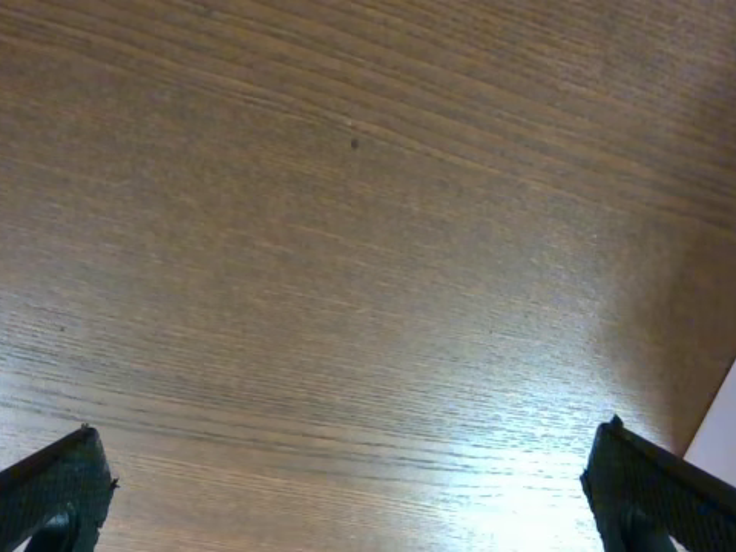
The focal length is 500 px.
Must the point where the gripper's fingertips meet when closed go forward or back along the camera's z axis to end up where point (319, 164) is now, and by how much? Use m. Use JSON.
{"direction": "forward", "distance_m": 0.114}

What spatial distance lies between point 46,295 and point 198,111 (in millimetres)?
106

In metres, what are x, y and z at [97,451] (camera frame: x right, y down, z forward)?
(-0.051, 0.033, 0.091)

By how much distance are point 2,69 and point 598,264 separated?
0.265 m

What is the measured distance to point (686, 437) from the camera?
27.6 cm

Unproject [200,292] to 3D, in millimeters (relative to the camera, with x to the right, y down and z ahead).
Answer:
(-75, 7, 221)

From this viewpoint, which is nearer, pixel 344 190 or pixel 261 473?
pixel 344 190

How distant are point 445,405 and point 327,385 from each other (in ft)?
0.200

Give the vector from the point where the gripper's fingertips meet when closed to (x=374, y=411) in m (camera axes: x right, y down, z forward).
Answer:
(0.007, 0.034, 0.154)

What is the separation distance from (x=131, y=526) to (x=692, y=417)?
305 mm

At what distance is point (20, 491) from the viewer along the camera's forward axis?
0.069 metres

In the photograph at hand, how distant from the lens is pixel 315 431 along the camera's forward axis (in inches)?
9.82

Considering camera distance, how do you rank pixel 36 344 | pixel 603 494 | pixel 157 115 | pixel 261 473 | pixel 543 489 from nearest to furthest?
pixel 603 494, pixel 157 115, pixel 36 344, pixel 261 473, pixel 543 489

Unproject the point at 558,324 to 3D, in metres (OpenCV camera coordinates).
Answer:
(0.093, 0.024, 0.245)

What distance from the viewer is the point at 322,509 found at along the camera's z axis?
26.5 cm

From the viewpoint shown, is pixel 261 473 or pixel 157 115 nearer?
pixel 157 115

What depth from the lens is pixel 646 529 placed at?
0.082 m

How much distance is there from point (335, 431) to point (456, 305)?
0.289 feet

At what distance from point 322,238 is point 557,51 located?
0.124m

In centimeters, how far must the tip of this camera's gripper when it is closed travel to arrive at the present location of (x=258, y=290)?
13.9

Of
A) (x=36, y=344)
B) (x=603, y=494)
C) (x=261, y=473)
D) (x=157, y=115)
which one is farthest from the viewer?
(x=261, y=473)

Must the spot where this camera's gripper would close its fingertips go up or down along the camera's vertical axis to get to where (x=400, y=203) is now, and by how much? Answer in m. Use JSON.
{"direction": "up", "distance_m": 0.066}

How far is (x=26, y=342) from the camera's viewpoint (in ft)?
0.720

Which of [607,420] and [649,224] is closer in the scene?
[649,224]

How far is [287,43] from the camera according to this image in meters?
0.194

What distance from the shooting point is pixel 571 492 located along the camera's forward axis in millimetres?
280

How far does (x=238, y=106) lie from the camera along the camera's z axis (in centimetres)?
19.9
